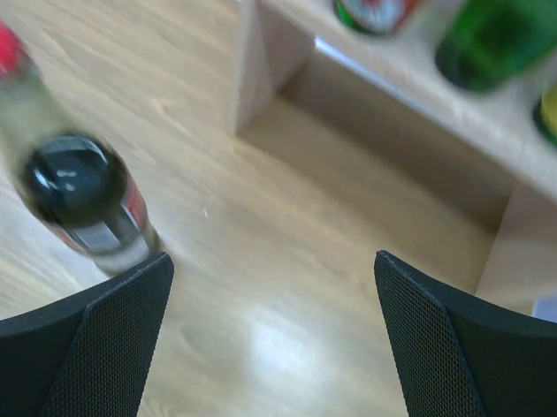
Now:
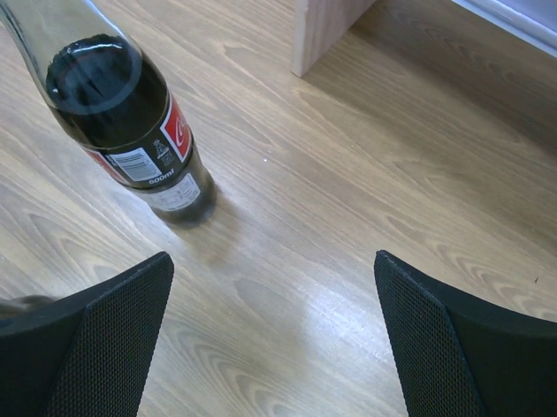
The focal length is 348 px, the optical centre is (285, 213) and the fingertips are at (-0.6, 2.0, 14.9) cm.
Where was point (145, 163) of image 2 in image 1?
[105, 234]
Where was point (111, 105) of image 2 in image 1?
[81, 192]
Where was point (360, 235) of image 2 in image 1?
[293, 276]
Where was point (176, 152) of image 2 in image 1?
[133, 222]
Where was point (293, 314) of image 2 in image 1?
[238, 354]
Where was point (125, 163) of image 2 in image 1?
[86, 236]
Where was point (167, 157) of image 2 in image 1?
[125, 227]
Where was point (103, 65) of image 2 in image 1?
[76, 161]
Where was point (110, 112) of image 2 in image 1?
[80, 198]
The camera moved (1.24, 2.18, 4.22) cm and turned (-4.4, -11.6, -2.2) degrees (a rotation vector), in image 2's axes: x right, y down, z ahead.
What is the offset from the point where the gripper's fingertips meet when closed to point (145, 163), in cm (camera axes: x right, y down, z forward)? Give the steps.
Match in image 1: (105, 234)
Lens distortion: small
With the camera's turn undone = (105, 234) rotated by (4.4, 11.6, 2.2) degrees = (187, 201)
Parallax in x = 187 - 145 = 42 px
Pixels from centre = 187 - 285 = -98 px
Depth = (focal length * move right - pixels from centre * move ahead) / parallax = (348 * 1.24 - (-98) * 4.22) / 42 = (431.52 - (-413.56)) / 42 = 845.08 / 42 = 20.1 cm
Right of the camera = (x - centre x) * depth / focal length = (145 - 285) * 20.1 / 348 = -8.1 cm
Down from the camera = (y - centre y) * depth / focal length = (163 - 213) * 20.1 / 348 = -2.9 cm
Offset = (right, down, depth) - fingertips = (-8.1, -2.9, 20.1) - (-0.6, 2.0, 14.9) = (-7.5, -4.9, 5.2) cm
Would the fingertips close on that exact spot? no
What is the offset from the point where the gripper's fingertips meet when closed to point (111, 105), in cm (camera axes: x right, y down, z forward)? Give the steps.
Match in image 1: (81, 192)
Lens distortion: small
With the camera's turn undone = (81, 192) rotated by (4.4, 11.6, 2.2) degrees = (167, 162)
Parallax in y = 162 - 105 = 57 px
Pixels from centre = 162 - 213 = -51 px
Depth = (focal length * move down - pixels from centre * move ahead) / parallax = (348 * 2.18 - (-51) * 4.22) / 57 = (758.64 - (-215.22)) / 57 = 973.86 / 57 = 17.1 cm
Right of the camera = (x - centre x) * depth / focal length = (111 - 285) * 17.1 / 348 = -8.6 cm
Down from the camera = (y - centre y) * depth / focal length = (105 - 213) * 17.1 / 348 = -5.3 cm
Offset = (right, down, depth) - fingertips = (-8.6, -5.3, 17.1) - (-0.6, 2.0, 14.9) = (-8.0, -7.3, 2.2) cm
Would the fingertips close on that exact spot? no
